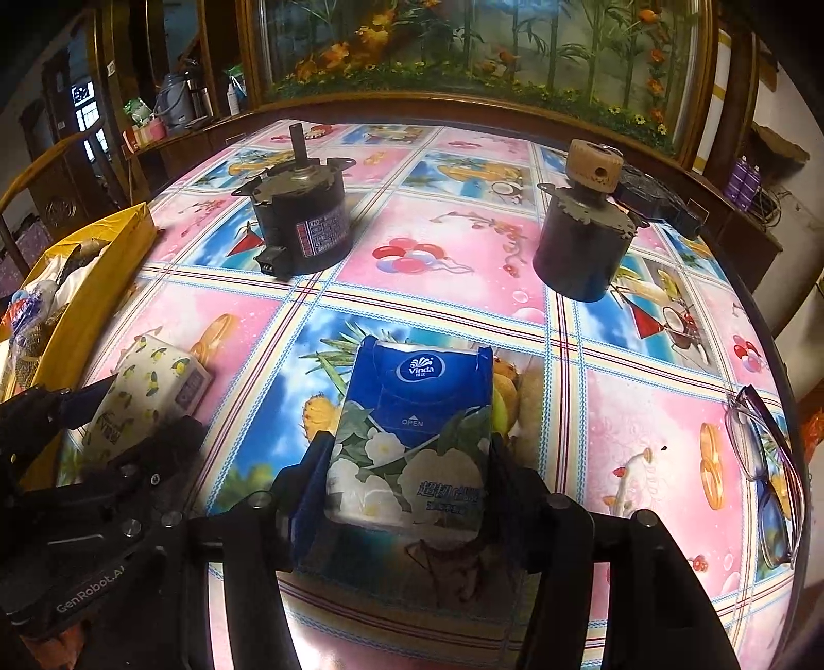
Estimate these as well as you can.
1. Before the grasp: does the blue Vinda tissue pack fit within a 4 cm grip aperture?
no
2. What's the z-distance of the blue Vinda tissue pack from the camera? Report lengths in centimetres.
around 9.8 cm
